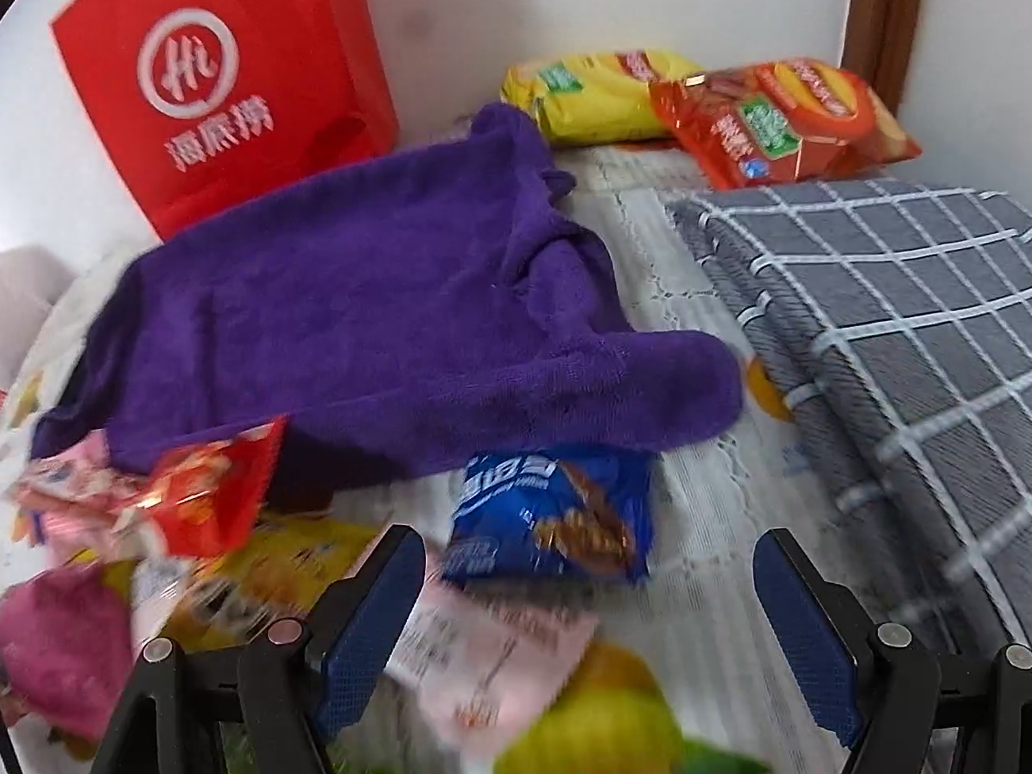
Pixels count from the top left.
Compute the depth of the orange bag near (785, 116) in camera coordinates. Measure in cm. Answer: 25
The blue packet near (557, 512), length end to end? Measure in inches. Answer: 2
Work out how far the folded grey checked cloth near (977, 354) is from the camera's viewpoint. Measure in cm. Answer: 16
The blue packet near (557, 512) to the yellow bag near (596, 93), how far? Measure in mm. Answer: 287
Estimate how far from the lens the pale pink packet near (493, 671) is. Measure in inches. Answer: 4
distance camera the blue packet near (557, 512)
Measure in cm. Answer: 13
